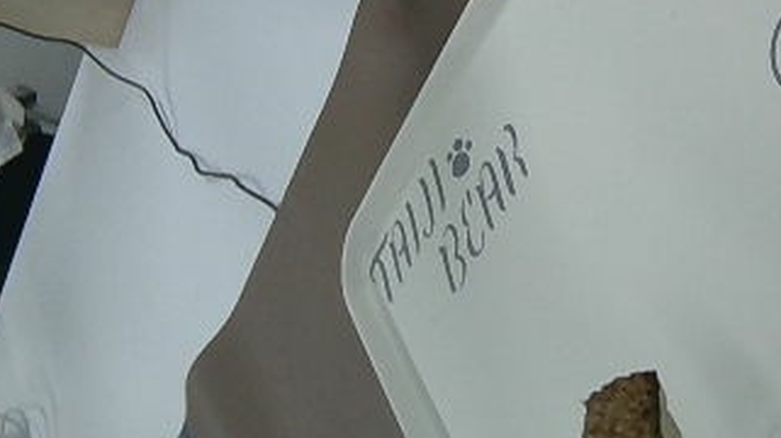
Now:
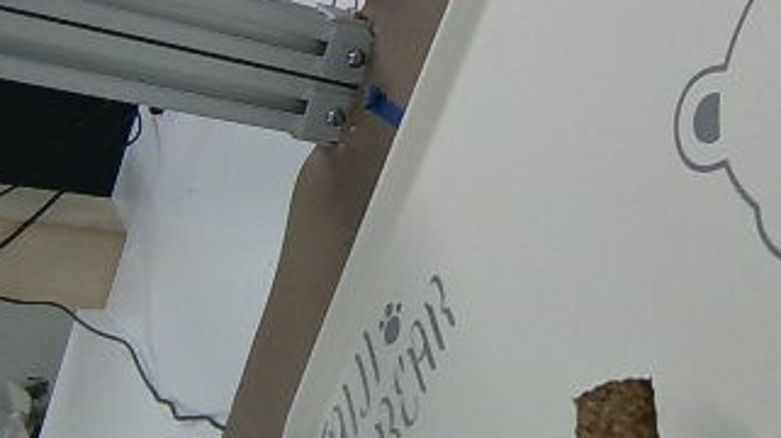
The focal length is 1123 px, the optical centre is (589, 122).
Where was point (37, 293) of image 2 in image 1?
[55, 29]
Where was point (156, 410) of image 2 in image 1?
[176, 159]
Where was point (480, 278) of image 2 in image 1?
[557, 139]
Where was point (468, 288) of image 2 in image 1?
[542, 143]
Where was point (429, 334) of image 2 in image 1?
[499, 177]
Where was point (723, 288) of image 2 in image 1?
out of view
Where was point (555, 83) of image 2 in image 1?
out of view
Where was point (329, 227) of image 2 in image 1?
[397, 52]
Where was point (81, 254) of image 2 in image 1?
out of view
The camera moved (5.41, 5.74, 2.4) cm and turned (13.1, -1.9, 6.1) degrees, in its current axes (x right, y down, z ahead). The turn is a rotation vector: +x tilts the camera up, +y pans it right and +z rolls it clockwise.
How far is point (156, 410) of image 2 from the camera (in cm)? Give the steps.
Match in image 1: (176, 159)
Lens distortion: small
With the camera's turn undone = (176, 159) rotated by (-13.1, 1.9, -6.1) degrees = (223, 464)
Disparity in x = 223 - 156 = 67 px
Pixels from centre = 223 - 589 = -366 px
Depth = (focal length * move right - pixels from centre * move ahead) / disparity = (1123 * 5.41 - (-366) * 2.4) / 67 = (6075.43 - (-878.4)) / 67 = 6953.83 / 67 = 103.8 cm
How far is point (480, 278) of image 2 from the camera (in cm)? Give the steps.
Match in image 1: (557, 139)
Lens distortion: small
With the camera's turn undone = (557, 139) rotated by (-13.1, 1.9, -6.1) degrees = (610, 402)
Disparity in x = 610 - 480 = 130 px
Pixels from centre = 610 - 589 = 21 px
Depth = (focal length * move right - pixels from centre * move ahead) / disparity = (1123 * 5.41 - 21 * 2.4) / 130 = (6075.43 - 50.4) / 130 = 6025.03 / 130 = 46.3 cm
